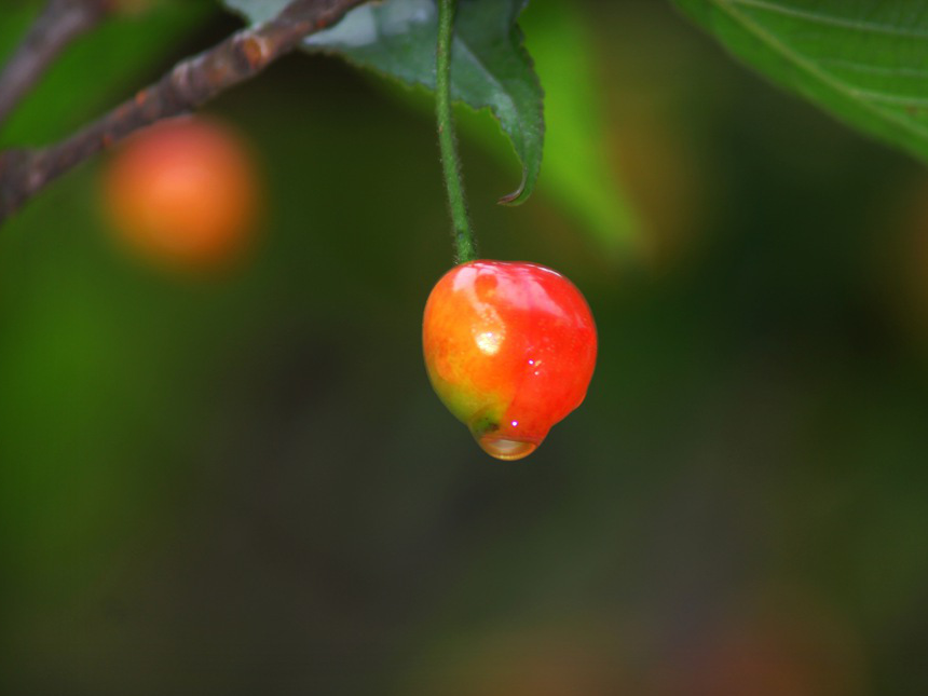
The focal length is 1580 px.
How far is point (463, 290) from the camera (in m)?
0.121
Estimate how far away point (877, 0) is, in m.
0.142
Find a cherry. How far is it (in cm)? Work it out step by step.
Location: (508, 351)
Endpoints: (489, 262), (529, 454)
Size in pixels = sqrt((529 - 489)^2 + (454 - 262)^2) = 196 px
Actual size ≈ 1.5 cm
Distance from the camera = focal length * actual size / size in pixels = 1580 * 1.5 / 196 = 12.1 cm
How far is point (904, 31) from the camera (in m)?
0.143
